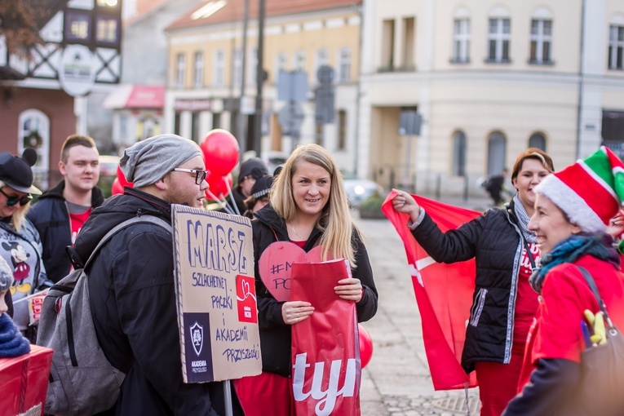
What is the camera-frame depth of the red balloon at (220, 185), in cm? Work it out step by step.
Edge pixels: (230, 173), (208, 199)
True size across the line of sight: about 32.7 cm
Size in the image = sqrt((230 - 208)^2 + (199 - 173)^2) = 34 px
Focal length: about 910 px
Depth = focal length * true size / size in the image = 910 * 32.7 / 34 = 875.2 cm
